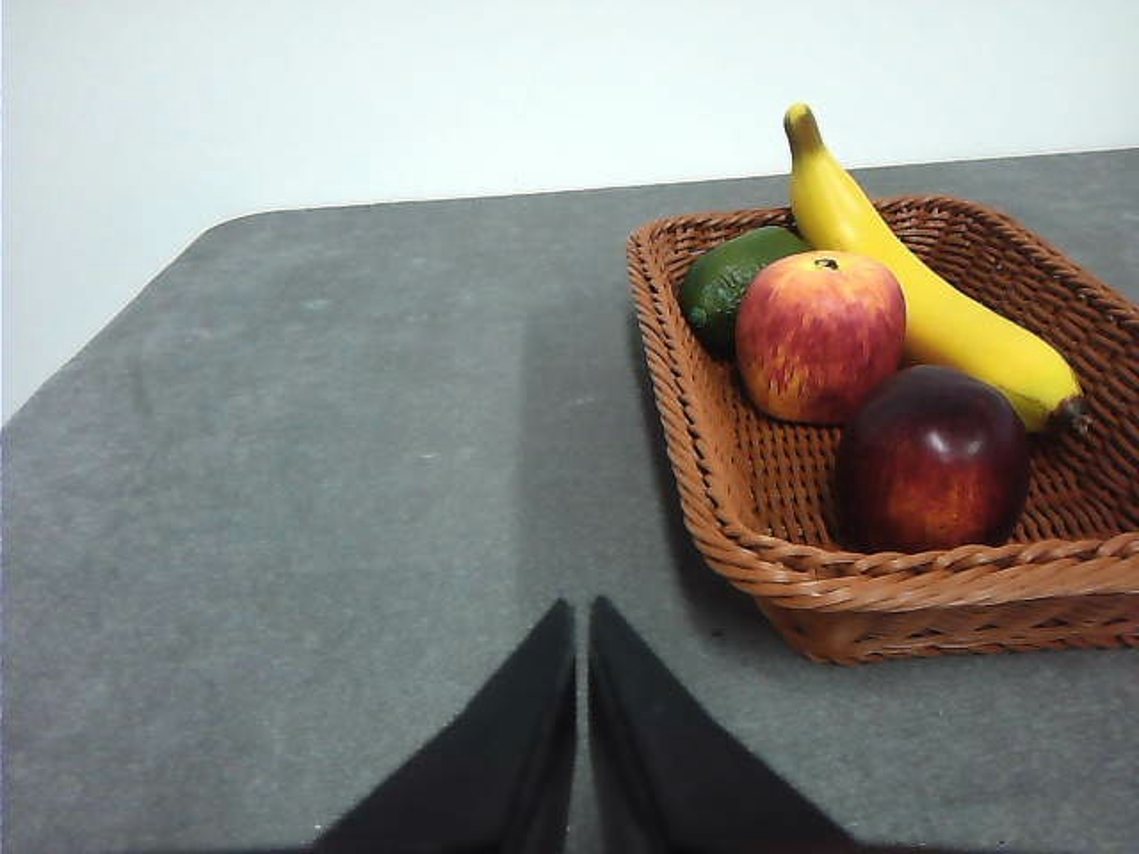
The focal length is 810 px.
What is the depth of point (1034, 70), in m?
0.662
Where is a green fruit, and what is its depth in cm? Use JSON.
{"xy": [718, 280], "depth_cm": 38.5}
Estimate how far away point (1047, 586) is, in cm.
20.5
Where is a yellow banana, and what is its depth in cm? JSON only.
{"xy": [958, 333], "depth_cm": 34.3}
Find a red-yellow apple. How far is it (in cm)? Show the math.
Position in the image: (821, 324)
Opposite edges: (820, 251), (820, 422)
Span in pixels = 422 - 251 = 171 px
True span ≈ 7.2 cm
Distance from the camera = focal length × true span / span in pixels = 810 × 7.2 / 171 = 34.1 cm
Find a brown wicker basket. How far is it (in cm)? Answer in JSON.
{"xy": [1054, 588], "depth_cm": 20.4}
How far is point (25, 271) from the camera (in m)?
0.710
